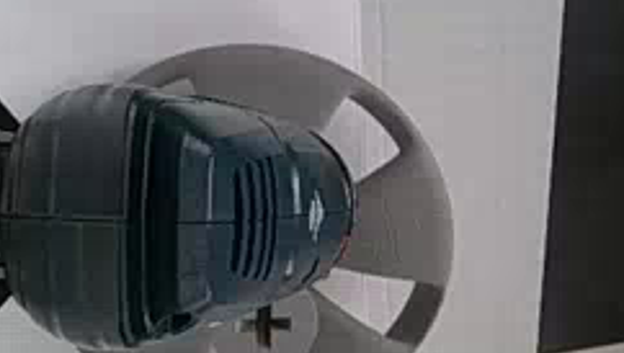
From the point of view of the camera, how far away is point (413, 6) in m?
1.038

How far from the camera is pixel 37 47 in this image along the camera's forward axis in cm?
37.9

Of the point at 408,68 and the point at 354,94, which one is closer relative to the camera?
the point at 354,94

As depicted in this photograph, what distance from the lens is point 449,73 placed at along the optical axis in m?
1.082

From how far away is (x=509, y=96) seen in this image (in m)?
1.127

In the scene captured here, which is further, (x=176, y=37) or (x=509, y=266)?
(x=509, y=266)

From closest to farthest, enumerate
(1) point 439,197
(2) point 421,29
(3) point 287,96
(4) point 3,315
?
1. (3) point 287,96
2. (1) point 439,197
3. (4) point 3,315
4. (2) point 421,29

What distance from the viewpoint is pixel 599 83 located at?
3.963 feet

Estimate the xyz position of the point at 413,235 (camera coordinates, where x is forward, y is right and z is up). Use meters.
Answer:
(0.380, 0.066, -0.040)

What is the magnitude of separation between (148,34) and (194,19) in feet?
0.116

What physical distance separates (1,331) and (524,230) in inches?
41.12

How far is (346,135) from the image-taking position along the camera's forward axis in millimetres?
451

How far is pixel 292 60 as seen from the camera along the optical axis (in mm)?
358

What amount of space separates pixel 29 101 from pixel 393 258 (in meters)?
0.281

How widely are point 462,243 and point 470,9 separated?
453 millimetres

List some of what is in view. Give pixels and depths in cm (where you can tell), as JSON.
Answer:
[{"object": "wheel", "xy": [403, 220], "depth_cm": 37.6}, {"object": "drill", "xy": [204, 220]}]

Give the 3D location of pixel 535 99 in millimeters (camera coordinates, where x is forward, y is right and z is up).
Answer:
(1145, 428, 149)

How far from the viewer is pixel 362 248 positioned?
1.253 ft
